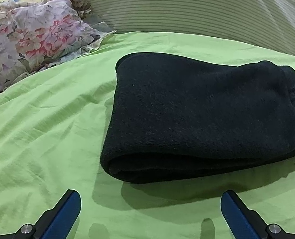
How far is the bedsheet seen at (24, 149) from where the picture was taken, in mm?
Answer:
195
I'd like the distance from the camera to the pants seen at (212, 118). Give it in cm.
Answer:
14.8
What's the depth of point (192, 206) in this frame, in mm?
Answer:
140
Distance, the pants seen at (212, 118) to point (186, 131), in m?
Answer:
0.033
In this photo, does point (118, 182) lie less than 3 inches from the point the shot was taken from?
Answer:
no
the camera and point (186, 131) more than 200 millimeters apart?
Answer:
no
